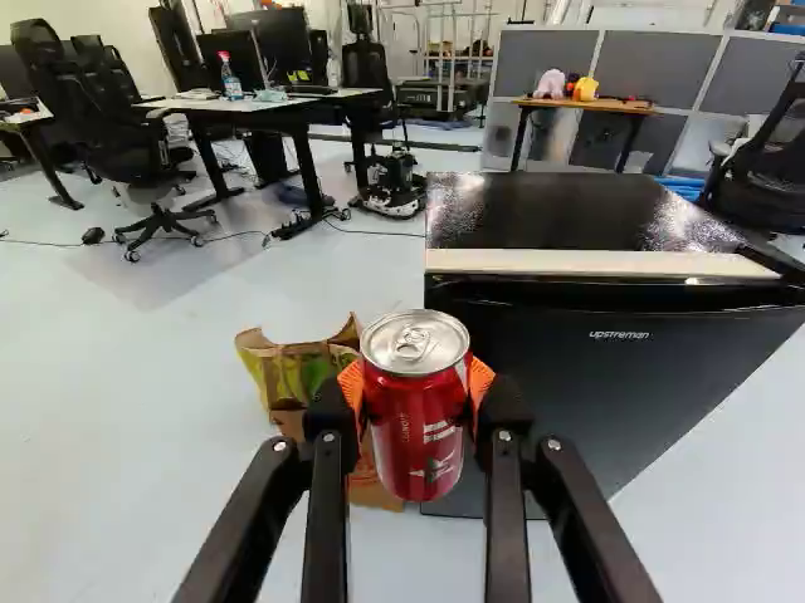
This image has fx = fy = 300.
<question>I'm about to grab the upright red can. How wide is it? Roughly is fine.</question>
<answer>2 inches</answer>
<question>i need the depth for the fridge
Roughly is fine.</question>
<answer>16 inches</answer>
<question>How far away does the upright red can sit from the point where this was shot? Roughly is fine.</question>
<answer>6 inches</answer>
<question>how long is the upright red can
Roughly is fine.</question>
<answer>4 inches</answer>
